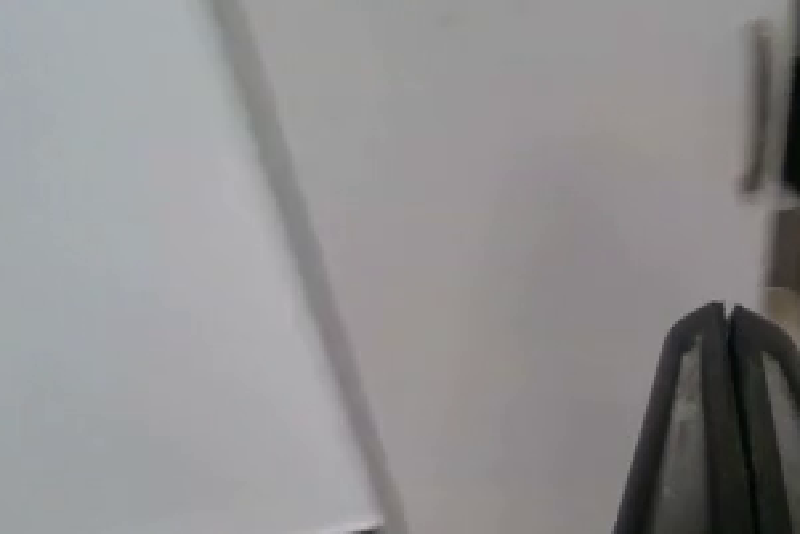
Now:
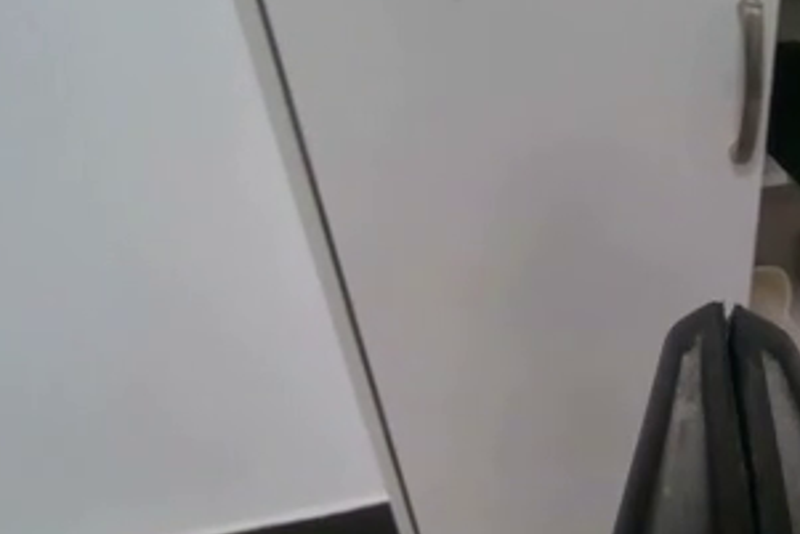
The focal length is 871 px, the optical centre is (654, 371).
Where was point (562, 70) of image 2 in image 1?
[563, 96]
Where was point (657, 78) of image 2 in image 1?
[664, 103]
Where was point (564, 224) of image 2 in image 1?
[566, 255]
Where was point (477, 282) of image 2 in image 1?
[474, 316]
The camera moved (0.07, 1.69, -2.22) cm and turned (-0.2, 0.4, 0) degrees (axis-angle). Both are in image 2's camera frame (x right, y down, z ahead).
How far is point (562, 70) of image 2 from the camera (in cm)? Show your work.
Same point in image 1: (563, 96)
Lens distortion: small
Without the rotation = (563, 96) rotated by (0.2, -0.4, 0) degrees = (557, 92)
Shift in y = 92 - 70 = 22 px
Pixels from centre = 92 - 371 = -279 px
Depth = (focal length * move down - pixels from centre * move ahead) / shift = (871 * 1.69 - (-279) * (-2.22)) / 22 = (1471.99 - 619.38) / 22 = 852.61 / 22 = 38.8 cm
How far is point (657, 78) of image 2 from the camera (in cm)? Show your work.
Same point in image 1: (664, 103)
Lens distortion: small
Without the rotation = (664, 103) rotated by (0.2, -0.4, 0) degrees = (658, 100)
Shift in y = 100 - 78 = 22 px
Pixels from centre = 100 - 371 = -271 px
Depth = (focal length * move down - pixels from centre * move ahead) / shift = (871 * 1.69 - (-271) * (-2.22)) / 22 = (1471.99 - 601.62) / 22 = 870.37 / 22 = 39.6 cm
